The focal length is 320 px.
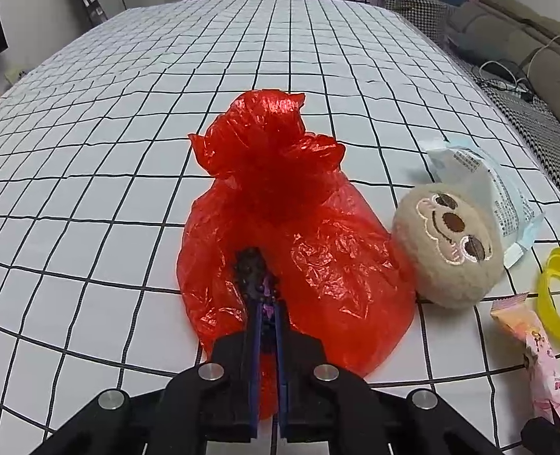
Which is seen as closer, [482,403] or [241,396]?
[241,396]

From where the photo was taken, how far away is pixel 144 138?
0.843 ft

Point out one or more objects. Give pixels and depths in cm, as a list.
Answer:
- crumpled red plastic bag [286, 219]: 12.5 cm
- checked tablecloth [110, 100]: 31.2 cm

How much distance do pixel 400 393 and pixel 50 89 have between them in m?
0.552

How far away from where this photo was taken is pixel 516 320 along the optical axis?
12.8 centimetres

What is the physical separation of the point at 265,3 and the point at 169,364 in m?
0.820

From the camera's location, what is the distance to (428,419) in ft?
0.189

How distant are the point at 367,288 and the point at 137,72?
400mm

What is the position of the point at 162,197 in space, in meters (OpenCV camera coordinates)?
(-0.082, -0.021, 0.211)

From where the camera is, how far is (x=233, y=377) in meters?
0.077

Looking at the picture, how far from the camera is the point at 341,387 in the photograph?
72 mm

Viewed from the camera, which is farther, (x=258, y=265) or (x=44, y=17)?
(x=44, y=17)

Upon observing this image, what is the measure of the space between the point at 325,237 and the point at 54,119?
359 millimetres

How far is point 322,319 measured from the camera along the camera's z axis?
119 mm

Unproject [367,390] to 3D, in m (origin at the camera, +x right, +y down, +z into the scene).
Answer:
(0.022, 0.041, 0.070)

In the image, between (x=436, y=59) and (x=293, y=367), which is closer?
(x=293, y=367)

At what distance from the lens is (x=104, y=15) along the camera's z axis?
59.30 inches

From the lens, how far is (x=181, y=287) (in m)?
0.143
